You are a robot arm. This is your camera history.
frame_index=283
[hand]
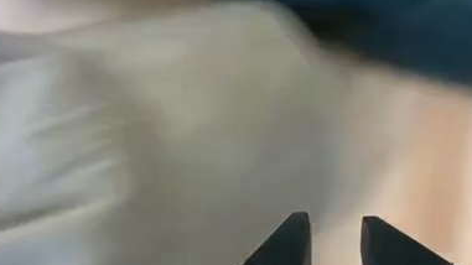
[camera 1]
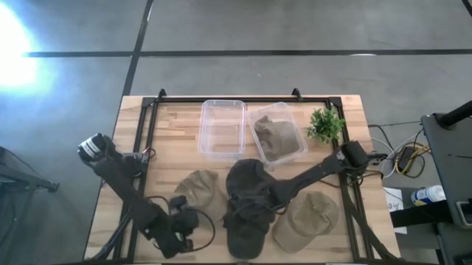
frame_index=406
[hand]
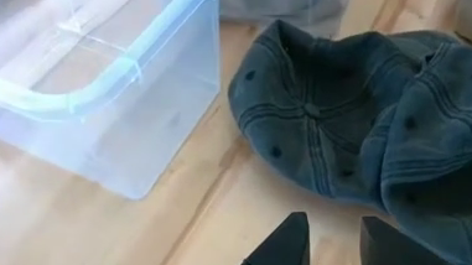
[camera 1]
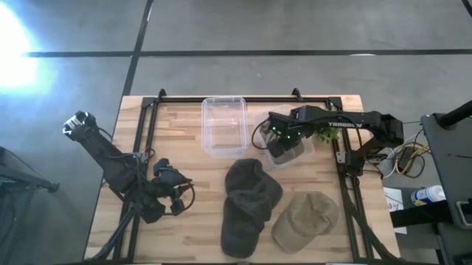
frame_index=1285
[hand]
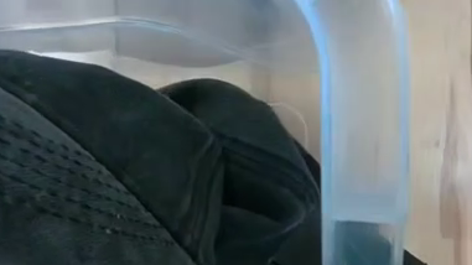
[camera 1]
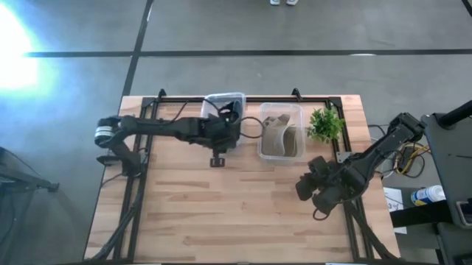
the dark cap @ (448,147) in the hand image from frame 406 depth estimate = 28 cm
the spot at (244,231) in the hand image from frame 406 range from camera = 34 cm
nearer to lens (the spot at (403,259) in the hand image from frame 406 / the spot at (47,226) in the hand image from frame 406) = the spot at (403,259) in the hand image from frame 406
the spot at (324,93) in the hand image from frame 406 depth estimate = 38 cm
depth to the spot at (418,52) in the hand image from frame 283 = 22 cm
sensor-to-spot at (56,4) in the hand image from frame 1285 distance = 32 cm
